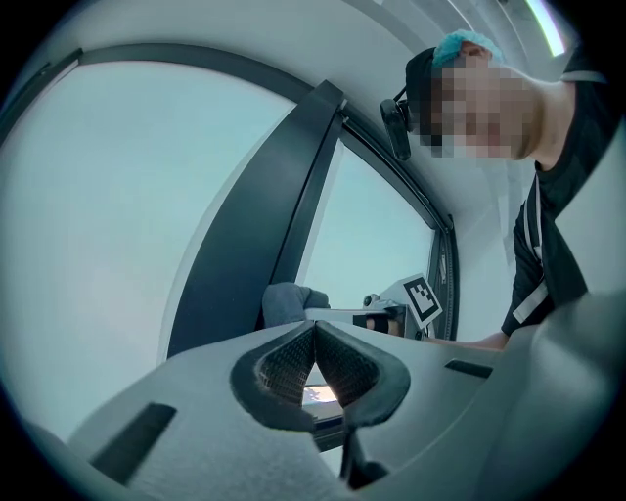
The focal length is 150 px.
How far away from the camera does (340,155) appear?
439 mm

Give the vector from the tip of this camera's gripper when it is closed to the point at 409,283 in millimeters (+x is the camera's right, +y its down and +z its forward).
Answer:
(118, -10, 58)

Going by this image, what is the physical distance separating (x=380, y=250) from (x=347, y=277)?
175 mm

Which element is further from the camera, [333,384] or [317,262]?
[317,262]

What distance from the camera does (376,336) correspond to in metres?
0.077

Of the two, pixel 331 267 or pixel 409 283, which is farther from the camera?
pixel 331 267

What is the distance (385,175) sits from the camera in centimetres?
51.3

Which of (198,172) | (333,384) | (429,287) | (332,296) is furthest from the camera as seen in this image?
(332,296)

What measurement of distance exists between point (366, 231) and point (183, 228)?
50.0 centimetres

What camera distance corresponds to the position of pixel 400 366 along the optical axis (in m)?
0.048

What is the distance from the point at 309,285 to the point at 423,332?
0.279 metres

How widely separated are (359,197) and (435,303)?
39.9 cm

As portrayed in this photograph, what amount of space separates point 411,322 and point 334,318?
91mm

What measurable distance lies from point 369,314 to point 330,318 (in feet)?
0.146

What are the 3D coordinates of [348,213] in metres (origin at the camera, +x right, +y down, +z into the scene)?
(0.116, -0.113, 0.446)

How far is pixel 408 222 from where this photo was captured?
588 mm

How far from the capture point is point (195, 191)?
25.4 cm

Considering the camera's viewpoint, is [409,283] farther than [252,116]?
No

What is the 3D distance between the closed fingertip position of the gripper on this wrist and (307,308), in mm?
44

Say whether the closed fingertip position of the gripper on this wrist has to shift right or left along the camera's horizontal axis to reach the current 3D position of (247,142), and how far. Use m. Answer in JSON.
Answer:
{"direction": "left", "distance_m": 0.166}

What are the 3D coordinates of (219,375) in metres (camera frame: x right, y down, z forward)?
(-0.036, 0.050, 0.042)

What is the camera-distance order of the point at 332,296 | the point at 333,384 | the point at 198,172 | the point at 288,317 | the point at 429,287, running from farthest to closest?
1. the point at 332,296
2. the point at 198,172
3. the point at 429,287
4. the point at 288,317
5. the point at 333,384

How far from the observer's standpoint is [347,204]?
17.54 inches

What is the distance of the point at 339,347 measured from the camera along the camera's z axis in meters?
0.076

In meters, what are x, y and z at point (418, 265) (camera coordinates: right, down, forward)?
(0.511, 0.077, 0.615)

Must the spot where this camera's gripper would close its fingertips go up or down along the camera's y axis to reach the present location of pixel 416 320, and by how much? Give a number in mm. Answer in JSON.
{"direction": "down", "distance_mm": 28}

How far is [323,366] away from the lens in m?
0.093
